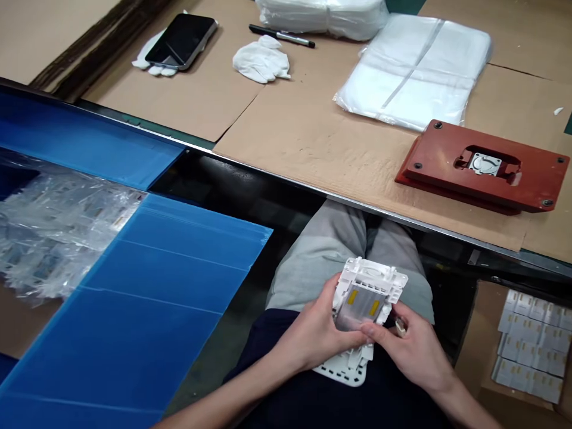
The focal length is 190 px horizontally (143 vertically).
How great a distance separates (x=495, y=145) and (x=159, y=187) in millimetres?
1342

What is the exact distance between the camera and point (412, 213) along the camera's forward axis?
0.265 meters

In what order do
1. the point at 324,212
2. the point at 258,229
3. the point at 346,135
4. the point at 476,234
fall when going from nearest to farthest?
the point at 476,234 < the point at 346,135 < the point at 258,229 < the point at 324,212

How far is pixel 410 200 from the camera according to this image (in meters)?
0.271

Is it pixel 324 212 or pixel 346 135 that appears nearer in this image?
pixel 346 135

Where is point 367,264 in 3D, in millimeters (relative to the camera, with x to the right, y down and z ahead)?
(120, 100, 267)

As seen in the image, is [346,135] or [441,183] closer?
[441,183]

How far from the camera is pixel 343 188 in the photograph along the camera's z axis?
0.302 metres

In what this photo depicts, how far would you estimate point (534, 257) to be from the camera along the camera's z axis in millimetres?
207

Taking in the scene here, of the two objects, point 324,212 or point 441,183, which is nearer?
point 441,183

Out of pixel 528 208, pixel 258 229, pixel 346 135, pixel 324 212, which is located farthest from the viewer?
pixel 324 212

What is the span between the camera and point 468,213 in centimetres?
24.3

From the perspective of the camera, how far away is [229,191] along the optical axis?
3.684 feet

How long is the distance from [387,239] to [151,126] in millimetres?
554

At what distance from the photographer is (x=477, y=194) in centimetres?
20.7

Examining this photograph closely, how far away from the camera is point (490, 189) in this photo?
0.193 m

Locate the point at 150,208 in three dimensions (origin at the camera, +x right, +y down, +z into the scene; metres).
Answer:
(-0.224, -0.015, 0.415)

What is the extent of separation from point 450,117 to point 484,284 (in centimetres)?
53.4

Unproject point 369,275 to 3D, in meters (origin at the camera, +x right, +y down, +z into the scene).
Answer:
(0.110, 0.109, 0.238)

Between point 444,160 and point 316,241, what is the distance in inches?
11.95

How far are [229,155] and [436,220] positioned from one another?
37.2cm

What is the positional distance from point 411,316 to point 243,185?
100.9cm

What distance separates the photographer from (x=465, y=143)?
211 mm
